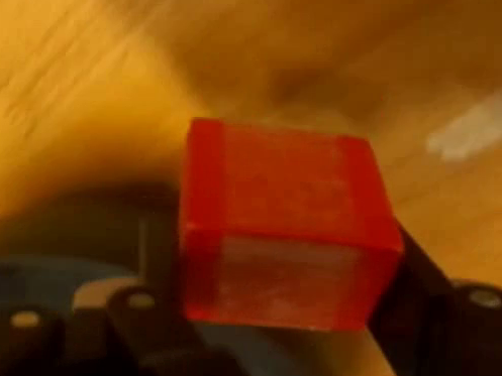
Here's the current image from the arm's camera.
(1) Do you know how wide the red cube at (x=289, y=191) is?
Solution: approximately 4.4 cm
